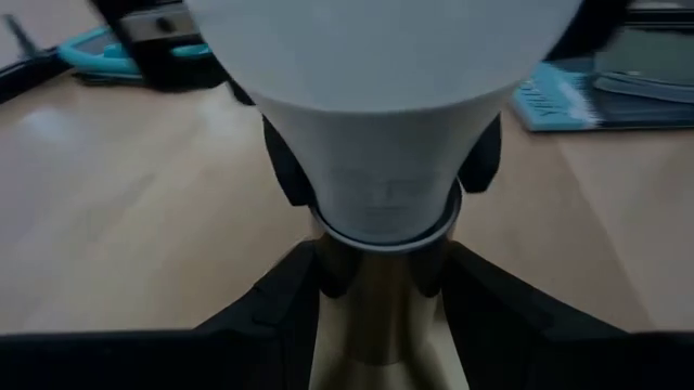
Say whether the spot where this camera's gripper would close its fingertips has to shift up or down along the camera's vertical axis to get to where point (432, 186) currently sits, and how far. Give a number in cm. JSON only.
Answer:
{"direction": "up", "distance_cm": 2.1}

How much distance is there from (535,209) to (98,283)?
0.226m

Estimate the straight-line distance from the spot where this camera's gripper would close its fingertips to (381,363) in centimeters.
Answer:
4.1

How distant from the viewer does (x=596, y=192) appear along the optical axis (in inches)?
7.83

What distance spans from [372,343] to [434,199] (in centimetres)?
6.1

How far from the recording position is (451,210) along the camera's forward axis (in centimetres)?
8.1

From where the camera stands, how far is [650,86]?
260mm

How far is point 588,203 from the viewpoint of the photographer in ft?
0.632

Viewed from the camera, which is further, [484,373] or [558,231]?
[558,231]

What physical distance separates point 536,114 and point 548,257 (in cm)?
12.7

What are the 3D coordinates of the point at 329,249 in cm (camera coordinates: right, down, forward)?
(-0.5, 1.3, 8.7)

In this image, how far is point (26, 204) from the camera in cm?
21.1

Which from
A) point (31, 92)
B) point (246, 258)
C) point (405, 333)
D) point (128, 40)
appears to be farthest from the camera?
point (31, 92)

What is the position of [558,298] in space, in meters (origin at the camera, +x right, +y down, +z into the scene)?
(0.091, 0.044, 0.151)

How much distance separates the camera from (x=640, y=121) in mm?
240

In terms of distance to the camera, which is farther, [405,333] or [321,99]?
[405,333]

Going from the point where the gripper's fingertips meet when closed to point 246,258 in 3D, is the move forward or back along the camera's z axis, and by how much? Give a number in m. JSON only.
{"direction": "forward", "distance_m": 0.064}

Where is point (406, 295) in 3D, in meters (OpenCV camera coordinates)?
(0.015, 0.026, 0.093)

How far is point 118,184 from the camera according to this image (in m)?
0.222

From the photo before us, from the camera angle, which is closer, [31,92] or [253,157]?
[253,157]

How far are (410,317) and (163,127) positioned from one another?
25.5cm

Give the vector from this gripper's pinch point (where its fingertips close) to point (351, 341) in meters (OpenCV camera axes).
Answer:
(-0.009, 0.028, 0.005)

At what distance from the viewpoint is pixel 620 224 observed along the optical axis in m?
0.180

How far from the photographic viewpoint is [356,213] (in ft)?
0.243

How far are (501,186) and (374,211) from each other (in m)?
0.159

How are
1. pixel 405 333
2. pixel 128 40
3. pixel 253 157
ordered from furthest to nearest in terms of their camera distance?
pixel 253 157
pixel 128 40
pixel 405 333

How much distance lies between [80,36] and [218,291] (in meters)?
0.376
